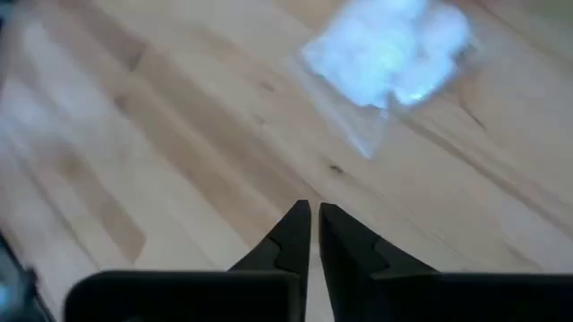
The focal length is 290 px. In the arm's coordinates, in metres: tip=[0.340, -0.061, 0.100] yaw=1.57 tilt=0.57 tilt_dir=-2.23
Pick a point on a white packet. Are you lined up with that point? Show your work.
White packet: pixel (389, 49)
Spot straight below the gripper: (371, 186)
Gap right in the image ≈ 0.016 m
Gap up in the image ≈ 0.084 m
Image right, in the arm's axes = (cos(yaw), sin(yaw)) = (cos(1.57), sin(1.57)) = (0.001, 1.000)
Image up, in the arm's axes = (-sin(yaw), cos(yaw)) = (-1.000, 0.001)
Move = gap right × image right + gap up × image up = 0.016 × (0.001, 1.000) + 0.084 × (-1.000, 0.001) = (-0.084, 0.016) m
Target = tip + move = (0.340, -0.061) + (-0.084, 0.016) = (0.256, -0.045) m
Length of the move = √((-0.084)² + 0.016²) = 0.086 m
Lined up (within 0.02 m)? 0.086 ≥ 0.02, so no
